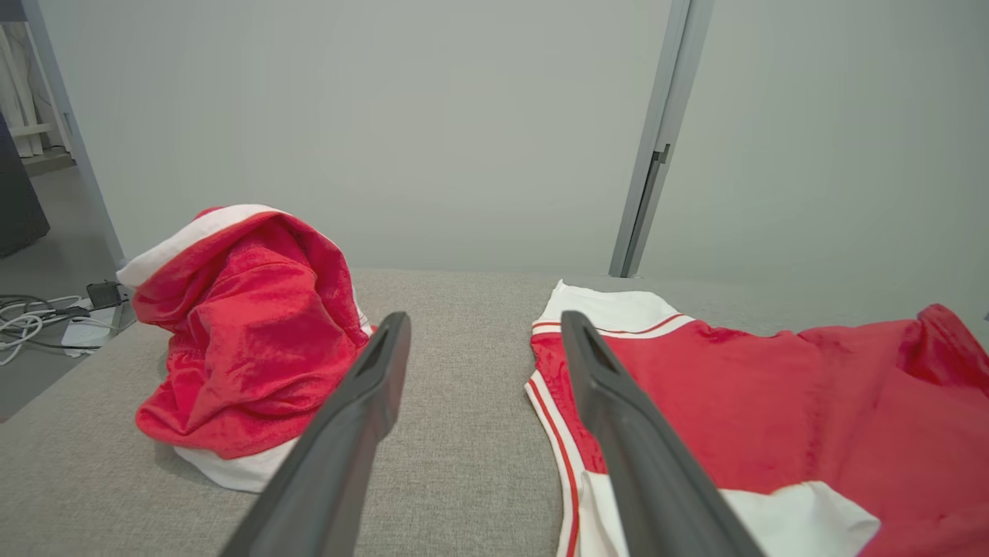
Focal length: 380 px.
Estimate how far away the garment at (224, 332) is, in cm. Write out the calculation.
Real size ≈ 14.4 cm
Endpoints: (150, 436), (304, 222)
Size in pixels = √((304 - 150)² + (436 - 222)²) = 264 px
Distance from the camera = focal length × real size / size in pixels = 380 × 14.4 / 264 = 20.7 cm
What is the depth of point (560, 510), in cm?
20.3
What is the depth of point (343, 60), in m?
0.577
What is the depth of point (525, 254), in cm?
76.1
